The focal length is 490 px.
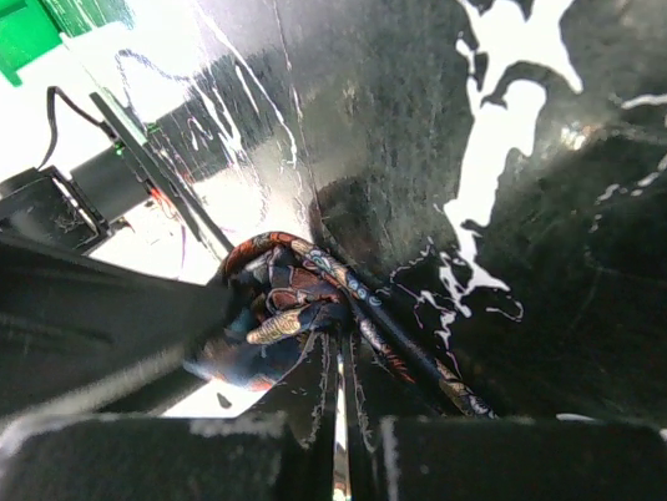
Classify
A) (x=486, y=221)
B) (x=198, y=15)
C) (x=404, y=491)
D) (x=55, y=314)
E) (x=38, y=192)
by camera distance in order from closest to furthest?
(x=404, y=491) → (x=486, y=221) → (x=198, y=15) → (x=55, y=314) → (x=38, y=192)

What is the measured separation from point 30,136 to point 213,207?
0.605 metres

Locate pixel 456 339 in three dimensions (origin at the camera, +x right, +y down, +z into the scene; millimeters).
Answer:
(25, 18, 96)

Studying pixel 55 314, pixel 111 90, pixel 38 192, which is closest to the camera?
pixel 55 314

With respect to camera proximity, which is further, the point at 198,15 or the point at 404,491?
the point at 198,15

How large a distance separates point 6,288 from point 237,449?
0.144m

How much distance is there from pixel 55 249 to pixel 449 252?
4.92 inches

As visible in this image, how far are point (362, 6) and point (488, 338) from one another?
55mm

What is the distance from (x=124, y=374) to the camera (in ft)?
0.426

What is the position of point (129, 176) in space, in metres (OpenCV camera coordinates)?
(-0.197, -0.071, 0.478)

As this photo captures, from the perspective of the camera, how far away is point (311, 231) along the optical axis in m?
0.139

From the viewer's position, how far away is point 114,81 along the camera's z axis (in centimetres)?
31.9

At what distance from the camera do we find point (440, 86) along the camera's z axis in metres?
0.054

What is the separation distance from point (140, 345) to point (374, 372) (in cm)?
7.0

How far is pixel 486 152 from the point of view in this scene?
0.054 m

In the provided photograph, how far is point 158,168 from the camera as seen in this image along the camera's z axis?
450 mm

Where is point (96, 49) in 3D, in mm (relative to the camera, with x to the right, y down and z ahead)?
(-143, -121, 300)

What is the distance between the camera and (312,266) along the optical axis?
0.452 ft

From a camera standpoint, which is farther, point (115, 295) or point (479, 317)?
point (115, 295)

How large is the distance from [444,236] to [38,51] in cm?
49.3

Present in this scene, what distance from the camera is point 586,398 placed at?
0.067 m

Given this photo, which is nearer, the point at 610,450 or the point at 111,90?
the point at 610,450

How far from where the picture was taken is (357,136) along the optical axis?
0.258ft
